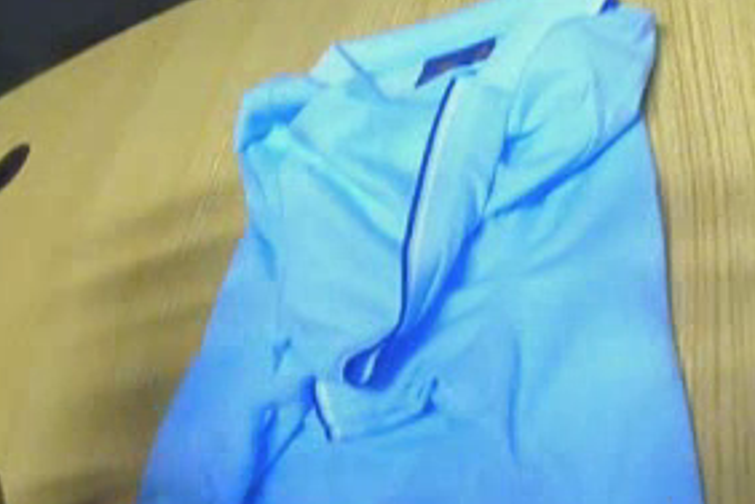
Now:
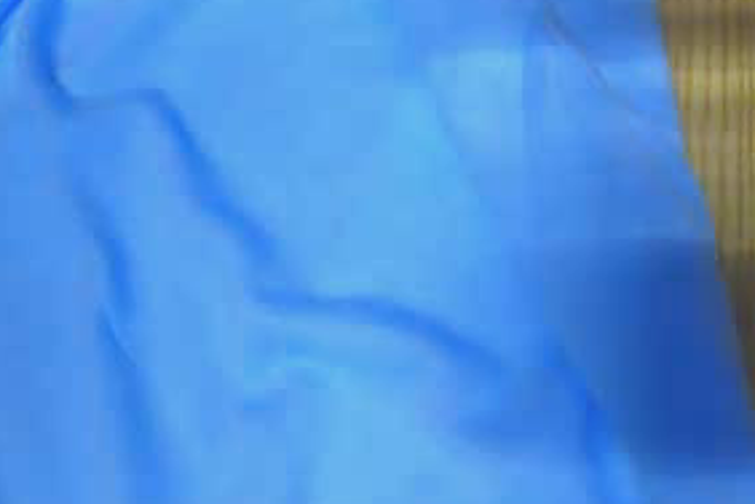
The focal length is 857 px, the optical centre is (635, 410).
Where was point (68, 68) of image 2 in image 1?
out of view
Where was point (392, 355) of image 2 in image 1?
out of view
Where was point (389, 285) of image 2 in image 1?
out of view
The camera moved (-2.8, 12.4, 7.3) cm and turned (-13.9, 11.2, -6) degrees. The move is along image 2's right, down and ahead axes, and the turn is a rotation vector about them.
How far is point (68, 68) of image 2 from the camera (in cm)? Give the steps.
Same point in image 1: out of view, so can't triangulate
Depth ~ 17.2 cm
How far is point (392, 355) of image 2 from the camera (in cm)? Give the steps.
Same point in image 1: out of view, so can't triangulate
Depth ~ 15.4 cm
